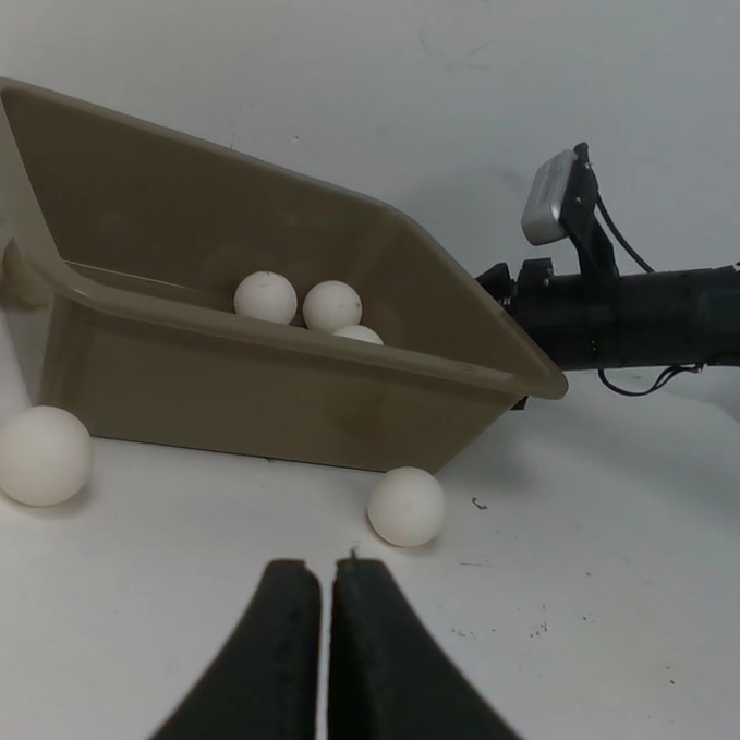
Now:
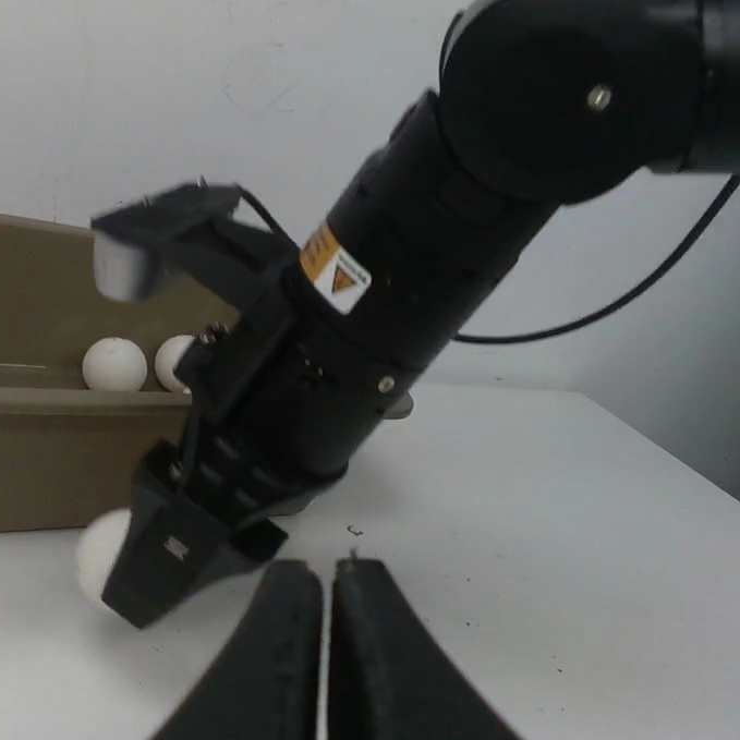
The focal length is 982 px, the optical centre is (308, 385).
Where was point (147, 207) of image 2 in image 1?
moved
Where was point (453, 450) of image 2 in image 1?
[585, 442]
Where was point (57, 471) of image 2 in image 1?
[213, 392]
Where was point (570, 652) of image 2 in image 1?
[687, 667]
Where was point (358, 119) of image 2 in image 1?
[551, 87]
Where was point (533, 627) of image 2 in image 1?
[651, 634]
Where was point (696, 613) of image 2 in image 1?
out of view
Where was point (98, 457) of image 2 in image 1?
[255, 385]
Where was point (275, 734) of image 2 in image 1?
on the gripper
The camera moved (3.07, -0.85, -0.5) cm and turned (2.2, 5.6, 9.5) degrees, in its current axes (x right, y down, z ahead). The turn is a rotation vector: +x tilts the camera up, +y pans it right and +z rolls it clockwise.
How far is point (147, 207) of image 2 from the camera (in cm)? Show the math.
In image 1: it moved, so can't triangulate
Depth by eye ~ 35.6 cm
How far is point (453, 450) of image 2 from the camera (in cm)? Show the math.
In image 1: (585, 442)
Lens distortion: small
Corrected for the turn = (585, 442) rotated by (-2.2, -5.6, -9.5) degrees = (493, 440)
Shift in x = 493 - 453 = 40 px
Pixels from centre = 493 - 308 = 185 px
Depth = (focal length * move right - pixels from centre * move ahead) / shift = (982 * 3.07 - 185 * (-0.5)) / 40 = (3014.74 - (-92.5)) / 40 = 3107.24 / 40 = 77.7 cm
